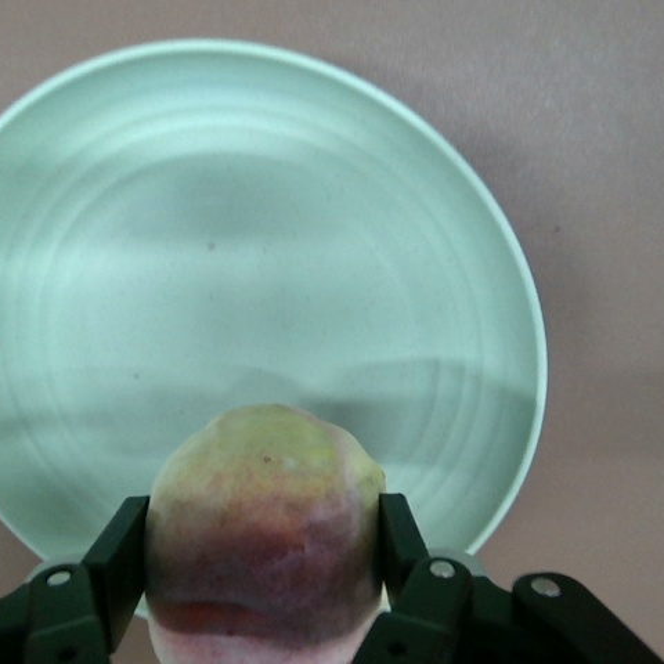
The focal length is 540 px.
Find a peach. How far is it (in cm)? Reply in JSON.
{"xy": [263, 511], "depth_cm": 12.9}
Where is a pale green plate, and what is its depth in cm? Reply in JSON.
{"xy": [198, 228], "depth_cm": 19.0}
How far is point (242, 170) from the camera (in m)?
0.181
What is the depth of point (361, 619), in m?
0.131
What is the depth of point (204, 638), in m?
0.125
